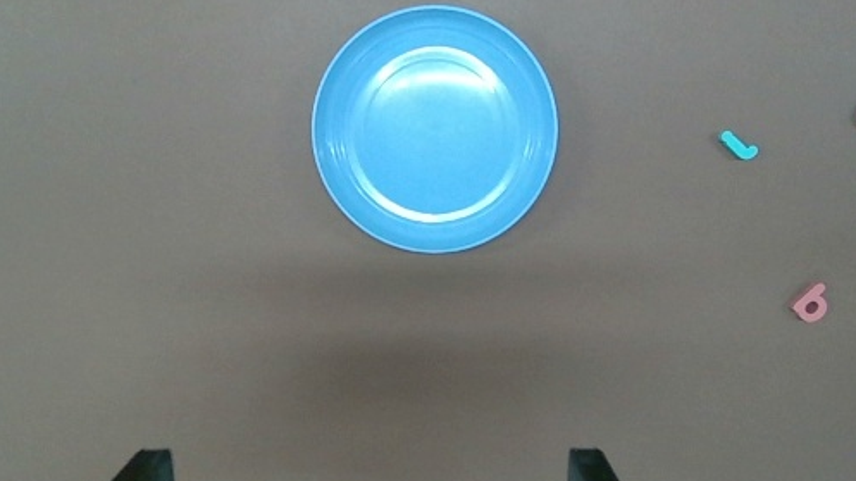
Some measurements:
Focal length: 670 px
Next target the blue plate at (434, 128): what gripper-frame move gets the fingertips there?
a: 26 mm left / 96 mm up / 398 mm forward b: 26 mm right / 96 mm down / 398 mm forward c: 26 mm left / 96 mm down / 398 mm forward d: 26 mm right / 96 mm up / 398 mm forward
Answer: d
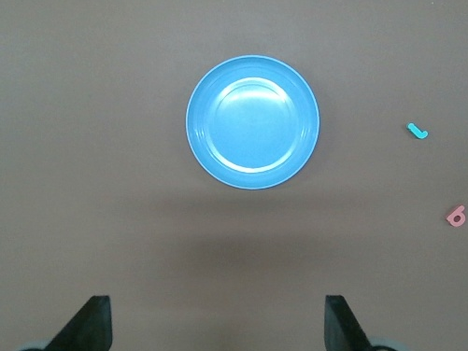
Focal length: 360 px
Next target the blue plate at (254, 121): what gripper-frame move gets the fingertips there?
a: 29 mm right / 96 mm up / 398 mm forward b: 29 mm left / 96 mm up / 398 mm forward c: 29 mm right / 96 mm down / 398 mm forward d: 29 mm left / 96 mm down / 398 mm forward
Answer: a
